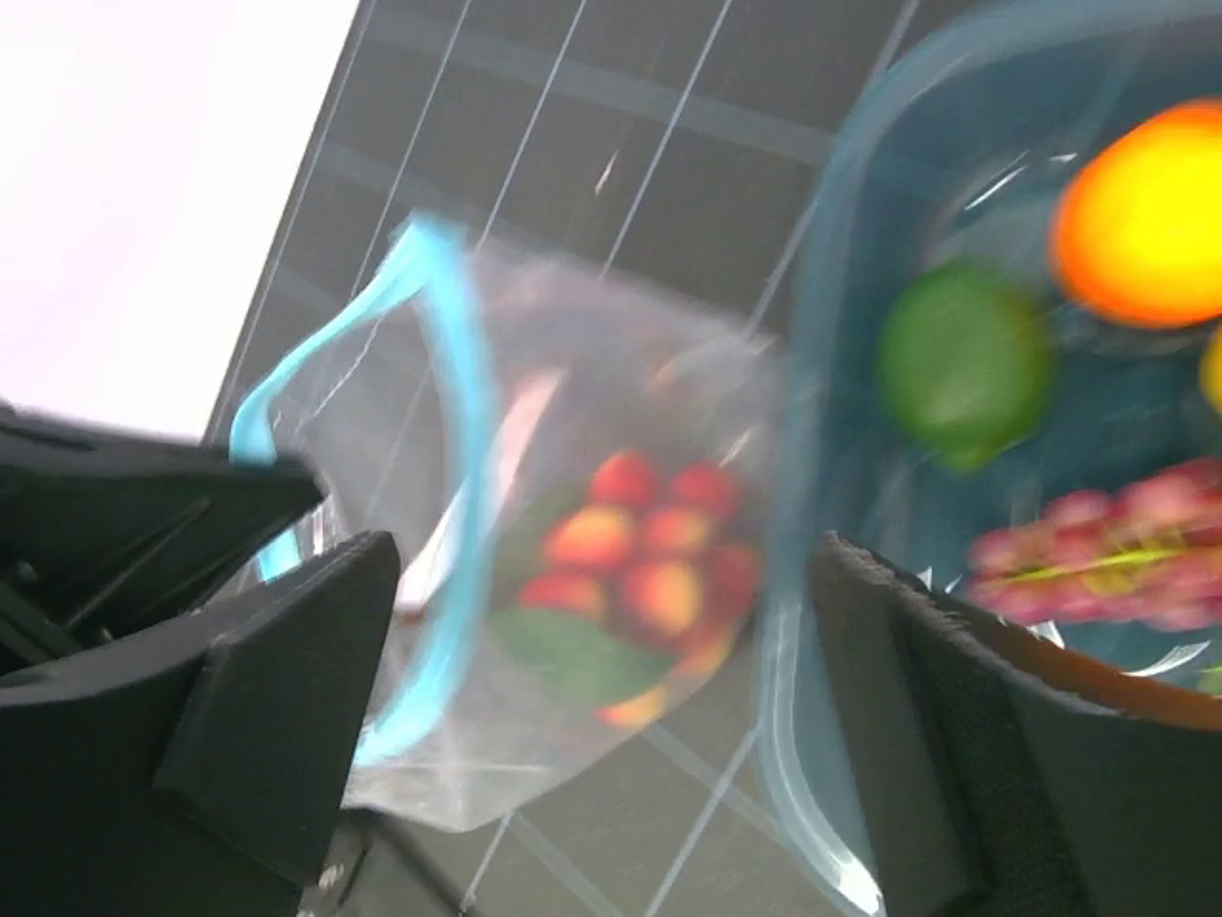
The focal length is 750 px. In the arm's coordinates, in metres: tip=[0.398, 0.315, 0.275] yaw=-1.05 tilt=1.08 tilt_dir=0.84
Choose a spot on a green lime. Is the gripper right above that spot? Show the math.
Green lime: at (965, 348)
Where the gripper would land: (871, 549)
Error right in the picture ≈ 0.052 m
Error up in the picture ≈ 0.080 m
Picture right, in the arm's axes = (cos(yaw), sin(yaw)) = (cos(-1.05), sin(-1.05)) = (0.498, -0.867)
Picture up, in the arm's axes = (-sin(yaw), cos(yaw)) = (0.867, 0.498)
Move = error right * picture right + error up * picture up = 0.052 * (0.498, -0.867) + 0.080 * (0.867, 0.498) = (0.095, -0.005) m
Goal = tip + move = (0.398, 0.315) + (0.095, -0.005) = (0.493, 0.310) m
Distance to move = sqrt(0.095^2 + (-0.005)^2) = 0.095 m
Lined up (within 0.02 m)? 0.095 >= 0.02, so no
